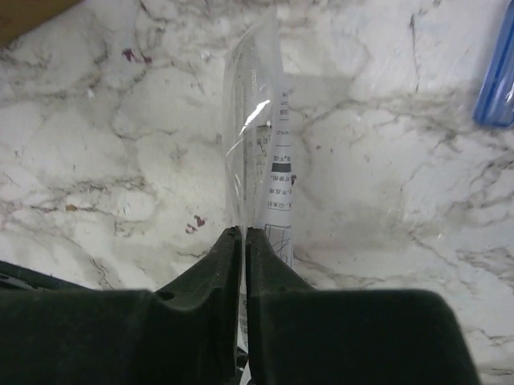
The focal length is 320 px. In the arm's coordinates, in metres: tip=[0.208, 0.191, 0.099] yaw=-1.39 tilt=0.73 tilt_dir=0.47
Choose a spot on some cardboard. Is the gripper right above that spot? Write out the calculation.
Cardboard: at (20, 15)
Spot straight below the gripper: (280, 201)
Gap right in the image ≈ -0.184 m
Gap up in the image ≈ 0.135 m
Image right, in the arm's axes = (cos(yaw), sin(yaw)) = (cos(-1.39), sin(-1.39)) = (0.180, -0.984)
Image up, in the arm's axes = (-sin(yaw), cos(yaw)) = (0.984, 0.180)
Move = gap right · image right + gap up · image up = -0.184 · (0.180, -0.984) + 0.135 · (0.984, 0.180) = (0.100, 0.205) m
Target = tip + move = (0.208, 0.191) + (0.100, 0.205) = (0.308, 0.396) m
Length of the move = √(0.100² + 0.205²) = 0.228 m
Lined up (within 0.02 m)? 0.228 ≥ 0.02, so no
